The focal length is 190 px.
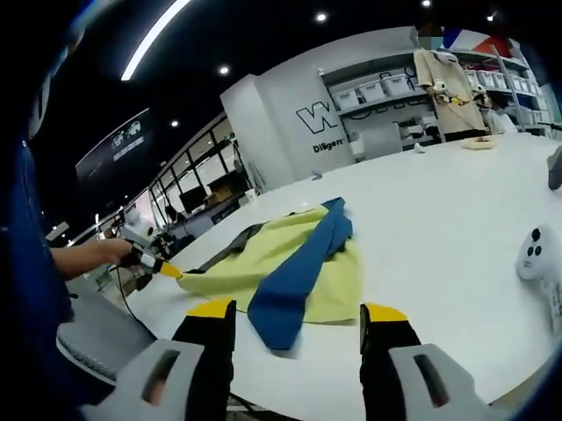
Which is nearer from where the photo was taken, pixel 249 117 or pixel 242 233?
pixel 242 233

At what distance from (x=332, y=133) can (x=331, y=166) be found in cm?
51.9

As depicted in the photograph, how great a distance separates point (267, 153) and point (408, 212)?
2.728 meters

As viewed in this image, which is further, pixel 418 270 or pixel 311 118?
pixel 311 118

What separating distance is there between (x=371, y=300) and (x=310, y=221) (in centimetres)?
29.9

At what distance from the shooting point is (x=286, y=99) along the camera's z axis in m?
2.524

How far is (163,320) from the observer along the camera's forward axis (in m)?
0.278

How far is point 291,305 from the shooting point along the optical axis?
21.4 centimetres

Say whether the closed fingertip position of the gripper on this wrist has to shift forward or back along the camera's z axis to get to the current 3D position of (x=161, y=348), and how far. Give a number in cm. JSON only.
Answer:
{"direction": "back", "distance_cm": 8.2}

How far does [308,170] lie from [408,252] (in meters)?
2.851

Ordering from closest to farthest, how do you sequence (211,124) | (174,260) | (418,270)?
(418,270), (174,260), (211,124)

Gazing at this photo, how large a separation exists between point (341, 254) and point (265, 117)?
9.215ft

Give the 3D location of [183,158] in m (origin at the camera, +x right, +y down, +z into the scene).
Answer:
(-2.999, -1.730, 4.333)

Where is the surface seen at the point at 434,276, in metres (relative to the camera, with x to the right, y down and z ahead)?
(0.166, 0.066, 0.161)

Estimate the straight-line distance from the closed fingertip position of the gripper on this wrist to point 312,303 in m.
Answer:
0.099

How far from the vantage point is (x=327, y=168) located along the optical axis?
2817 mm

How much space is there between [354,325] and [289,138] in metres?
3.008

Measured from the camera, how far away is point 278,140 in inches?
103.38

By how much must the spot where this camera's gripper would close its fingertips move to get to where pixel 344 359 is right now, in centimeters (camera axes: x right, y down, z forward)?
(3.7, 7.1, 0.0)

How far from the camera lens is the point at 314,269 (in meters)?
0.260

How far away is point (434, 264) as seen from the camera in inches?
6.92

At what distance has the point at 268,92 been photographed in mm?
2549

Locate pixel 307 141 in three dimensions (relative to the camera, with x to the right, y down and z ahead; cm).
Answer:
(25.6, -124.0, 273.1)

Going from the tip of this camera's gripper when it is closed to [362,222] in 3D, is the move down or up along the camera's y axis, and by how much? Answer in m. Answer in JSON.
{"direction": "up", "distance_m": 0.051}

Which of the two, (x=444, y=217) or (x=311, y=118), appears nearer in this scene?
(x=444, y=217)

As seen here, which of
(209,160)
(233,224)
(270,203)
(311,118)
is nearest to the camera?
(233,224)

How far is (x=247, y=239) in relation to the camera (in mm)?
525
